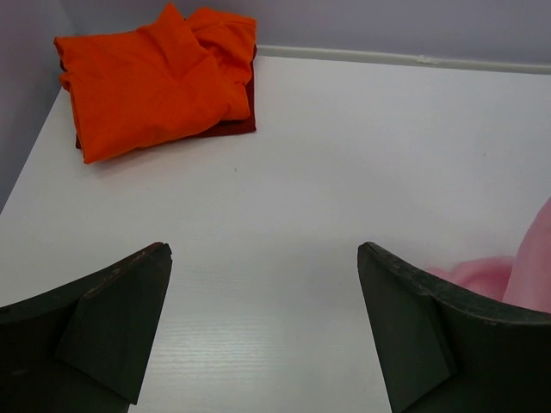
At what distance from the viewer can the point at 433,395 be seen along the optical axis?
0.081 metres

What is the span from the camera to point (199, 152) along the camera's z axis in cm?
46.5

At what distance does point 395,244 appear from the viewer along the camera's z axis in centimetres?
41.3

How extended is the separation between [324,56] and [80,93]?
1.284ft

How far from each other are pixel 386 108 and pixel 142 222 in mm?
397

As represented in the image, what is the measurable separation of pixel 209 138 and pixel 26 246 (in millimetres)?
258

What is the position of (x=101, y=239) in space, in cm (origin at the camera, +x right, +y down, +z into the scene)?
(-20.8, 3.3, 39.4)

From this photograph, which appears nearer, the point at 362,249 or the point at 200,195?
the point at 362,249

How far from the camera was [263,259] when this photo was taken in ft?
1.295

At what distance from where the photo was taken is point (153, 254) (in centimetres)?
13.1

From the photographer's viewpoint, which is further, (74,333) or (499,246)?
(499,246)

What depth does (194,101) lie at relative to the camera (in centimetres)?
44.6

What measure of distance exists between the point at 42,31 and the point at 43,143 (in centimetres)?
17.4

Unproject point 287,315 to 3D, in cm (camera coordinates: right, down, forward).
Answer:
(1.1, 11.3, 36.5)

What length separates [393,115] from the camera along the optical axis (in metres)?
0.521

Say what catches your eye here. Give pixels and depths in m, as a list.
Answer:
- orange t-shirt (159, 77): 0.458 m

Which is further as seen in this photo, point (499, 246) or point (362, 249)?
point (499, 246)

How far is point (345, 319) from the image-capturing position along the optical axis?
0.365 metres
